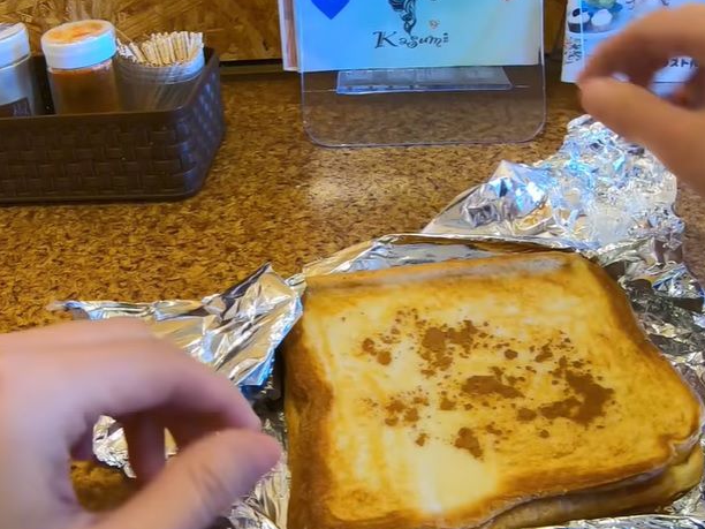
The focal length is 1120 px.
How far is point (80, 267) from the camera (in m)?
0.50
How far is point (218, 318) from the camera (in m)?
0.43
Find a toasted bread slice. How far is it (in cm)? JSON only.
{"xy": [470, 397], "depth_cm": 40.5}
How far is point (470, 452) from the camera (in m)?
0.38
